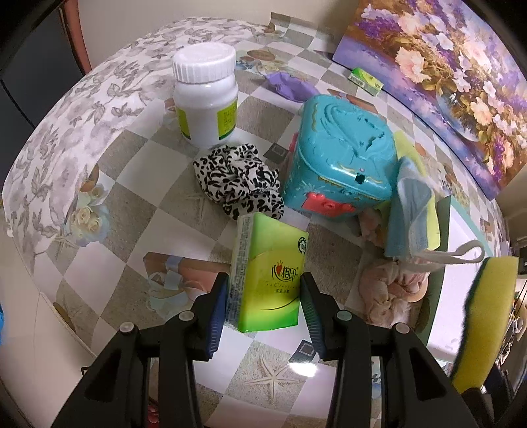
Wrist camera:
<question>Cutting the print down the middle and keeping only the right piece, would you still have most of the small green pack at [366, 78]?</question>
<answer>yes</answer>
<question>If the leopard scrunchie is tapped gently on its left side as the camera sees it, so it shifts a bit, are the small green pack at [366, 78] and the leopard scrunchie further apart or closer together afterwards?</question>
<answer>closer together</answer>
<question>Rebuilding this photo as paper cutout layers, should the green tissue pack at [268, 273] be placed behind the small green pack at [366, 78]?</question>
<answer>no</answer>
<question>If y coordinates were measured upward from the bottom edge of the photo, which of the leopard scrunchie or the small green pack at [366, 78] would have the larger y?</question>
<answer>the small green pack</answer>
